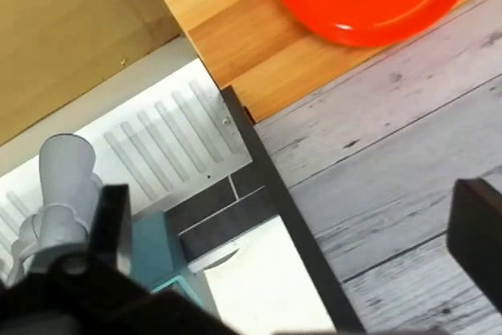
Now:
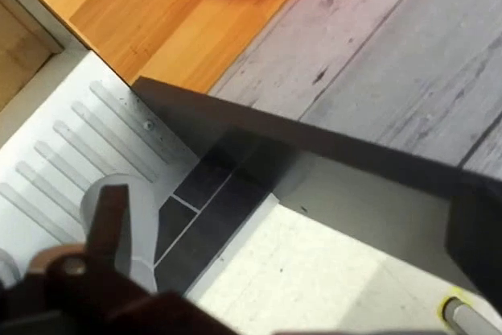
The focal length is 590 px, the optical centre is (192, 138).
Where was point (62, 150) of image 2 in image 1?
[156, 122]
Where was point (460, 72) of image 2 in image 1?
[425, 197]
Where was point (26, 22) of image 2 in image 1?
[166, 6]
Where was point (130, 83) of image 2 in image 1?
[221, 88]
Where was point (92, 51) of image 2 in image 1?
[198, 58]
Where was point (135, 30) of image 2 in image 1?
[237, 50]
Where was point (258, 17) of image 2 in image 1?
[343, 63]
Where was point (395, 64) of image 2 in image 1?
[396, 165]
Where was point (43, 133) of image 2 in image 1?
[146, 106]
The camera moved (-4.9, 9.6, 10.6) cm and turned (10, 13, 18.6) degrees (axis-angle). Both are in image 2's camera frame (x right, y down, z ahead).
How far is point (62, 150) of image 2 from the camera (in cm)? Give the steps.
In image 1: (156, 122)
Lens distortion: small
Corrected for the turn = (156, 122) rotated by (-10, -13, -18.6) degrees = (32, 261)
Parallax in y = 261 − 150 = 111 px
Pixels from centre = 261 − 138 = 123 px
Depth = (focal length × move down − pixels from centre × move ahead) / parallax = (590 × 9.6 − 123 × 10.6) / 111 = (5664 − 1303.8) / 111 = 4360.2 / 111 = 39.3 cm
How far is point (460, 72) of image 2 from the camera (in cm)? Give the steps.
In image 1: (425, 197)
Lens distortion: small
Corrected for the turn = (425, 197) rotated by (-10, -13, -18.6) degrees = (308, 241)
Parallax in y = 241 − 72 = 169 px
Pixels from centre = 241 − 138 = 103 px
Depth = (focal length × move down − pixels from centre × move ahead) / parallax = (590 × 9.6 − 103 × 10.6) / 169 = (5664 − 1091.8) / 169 = 4572.2 / 169 = 27.1 cm
